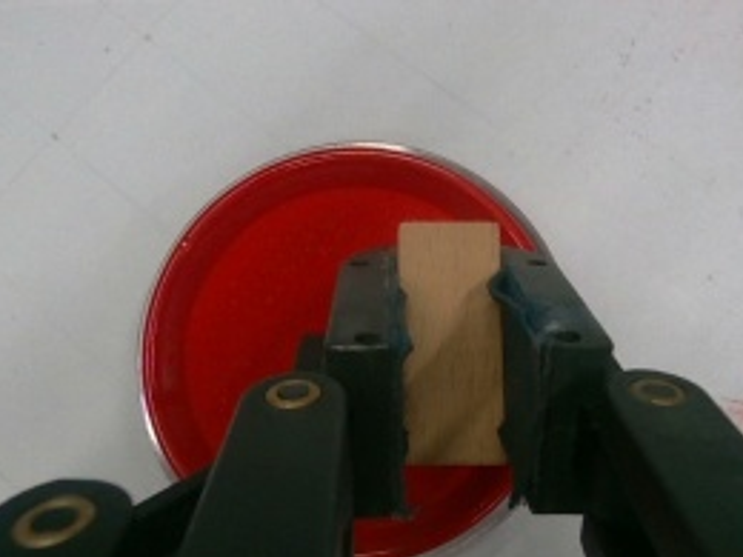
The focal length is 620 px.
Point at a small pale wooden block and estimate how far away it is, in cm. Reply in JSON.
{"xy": [447, 249], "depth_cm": 9.9}
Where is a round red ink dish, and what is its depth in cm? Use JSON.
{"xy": [315, 207], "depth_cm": 11.7}
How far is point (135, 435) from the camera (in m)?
0.125
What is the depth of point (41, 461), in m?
0.125
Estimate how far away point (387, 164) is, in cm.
11.5
